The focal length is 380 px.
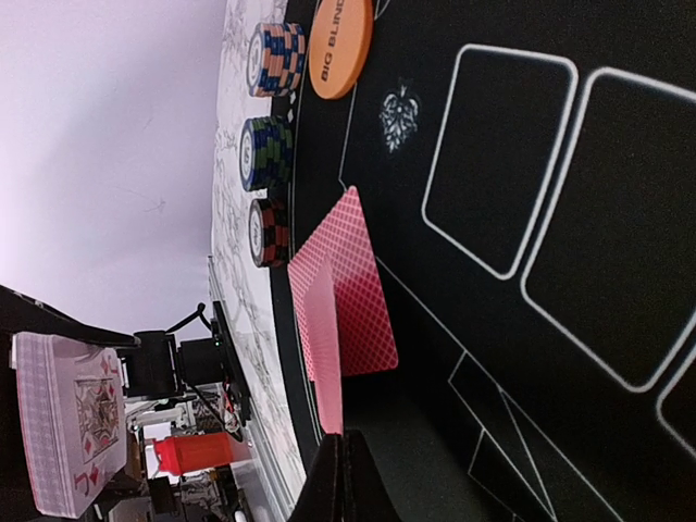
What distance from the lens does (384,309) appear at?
116mm

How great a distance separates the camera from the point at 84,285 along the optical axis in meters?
0.58

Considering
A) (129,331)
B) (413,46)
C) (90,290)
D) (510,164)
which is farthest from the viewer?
(129,331)

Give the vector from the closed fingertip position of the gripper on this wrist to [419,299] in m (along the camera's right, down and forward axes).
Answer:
(0.021, -0.041, 0.006)

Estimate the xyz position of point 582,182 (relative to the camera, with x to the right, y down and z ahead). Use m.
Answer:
(0.042, -0.013, 0.054)

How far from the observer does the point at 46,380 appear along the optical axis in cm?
9.0

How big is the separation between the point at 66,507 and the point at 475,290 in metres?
0.14

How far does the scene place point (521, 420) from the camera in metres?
0.07

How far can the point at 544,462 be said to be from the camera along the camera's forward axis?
0.06m

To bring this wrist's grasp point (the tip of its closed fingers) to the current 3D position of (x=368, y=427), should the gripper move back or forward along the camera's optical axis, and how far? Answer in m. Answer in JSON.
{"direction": "forward", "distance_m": 0.038}

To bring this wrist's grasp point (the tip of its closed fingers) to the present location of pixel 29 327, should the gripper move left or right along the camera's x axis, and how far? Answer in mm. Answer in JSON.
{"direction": "left", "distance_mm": 130}

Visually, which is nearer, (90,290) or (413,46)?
(413,46)

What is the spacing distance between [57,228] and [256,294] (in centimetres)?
47.0

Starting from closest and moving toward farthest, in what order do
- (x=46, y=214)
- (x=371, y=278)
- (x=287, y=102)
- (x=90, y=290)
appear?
(x=371, y=278), (x=287, y=102), (x=46, y=214), (x=90, y=290)

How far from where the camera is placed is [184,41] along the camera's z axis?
17.45 inches

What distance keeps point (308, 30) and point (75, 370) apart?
17.8 cm

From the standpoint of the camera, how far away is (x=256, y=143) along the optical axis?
17.5 centimetres

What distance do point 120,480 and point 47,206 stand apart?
1.820ft

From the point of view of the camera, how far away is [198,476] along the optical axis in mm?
2795

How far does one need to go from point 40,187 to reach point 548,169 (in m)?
0.66

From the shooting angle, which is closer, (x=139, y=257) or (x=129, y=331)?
(x=139, y=257)

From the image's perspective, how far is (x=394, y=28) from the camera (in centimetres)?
9.8

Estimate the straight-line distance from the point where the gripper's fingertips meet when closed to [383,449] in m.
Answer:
0.04

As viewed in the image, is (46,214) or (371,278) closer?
(371,278)

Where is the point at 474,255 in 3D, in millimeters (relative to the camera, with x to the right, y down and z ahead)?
(30, -1, 80)

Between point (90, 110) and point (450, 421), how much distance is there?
23.22 inches

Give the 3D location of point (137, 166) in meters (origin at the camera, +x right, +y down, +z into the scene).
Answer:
(-0.316, -0.143, 0.518)
